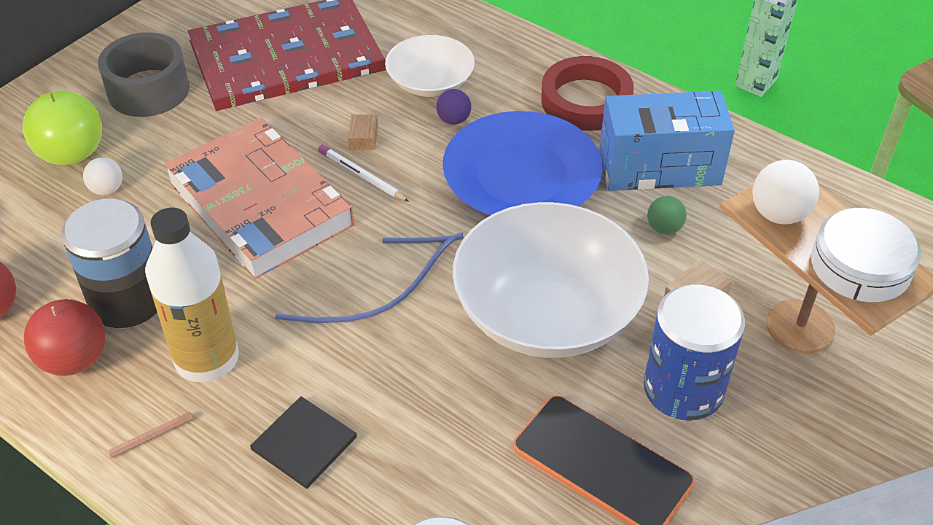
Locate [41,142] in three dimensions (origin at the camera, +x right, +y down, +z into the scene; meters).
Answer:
(-0.448, -0.126, 1.204)

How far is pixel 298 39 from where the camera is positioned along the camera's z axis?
1.378m

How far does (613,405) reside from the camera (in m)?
1.042

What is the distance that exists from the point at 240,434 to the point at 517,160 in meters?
0.438

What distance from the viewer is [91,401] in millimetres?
1043

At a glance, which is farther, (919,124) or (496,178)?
(919,124)

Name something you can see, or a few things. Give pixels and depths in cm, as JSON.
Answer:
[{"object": "phone", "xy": [603, 464], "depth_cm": 99.0}]

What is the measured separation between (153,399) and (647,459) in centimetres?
44.9

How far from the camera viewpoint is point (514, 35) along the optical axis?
1410 millimetres

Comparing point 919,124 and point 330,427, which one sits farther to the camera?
point 919,124

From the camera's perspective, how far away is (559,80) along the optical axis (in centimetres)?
133.3

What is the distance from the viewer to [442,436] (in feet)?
3.343

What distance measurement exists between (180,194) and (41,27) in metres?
0.320

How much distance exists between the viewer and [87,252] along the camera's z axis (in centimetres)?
101.9

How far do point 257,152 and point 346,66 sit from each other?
183mm

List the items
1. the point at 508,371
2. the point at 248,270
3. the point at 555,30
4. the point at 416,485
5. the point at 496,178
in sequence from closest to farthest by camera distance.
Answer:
the point at 416,485
the point at 508,371
the point at 248,270
the point at 496,178
the point at 555,30

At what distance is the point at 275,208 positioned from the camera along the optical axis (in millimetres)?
1168

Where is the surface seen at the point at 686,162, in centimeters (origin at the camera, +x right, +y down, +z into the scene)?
(23.2, -10.5, 120.4)
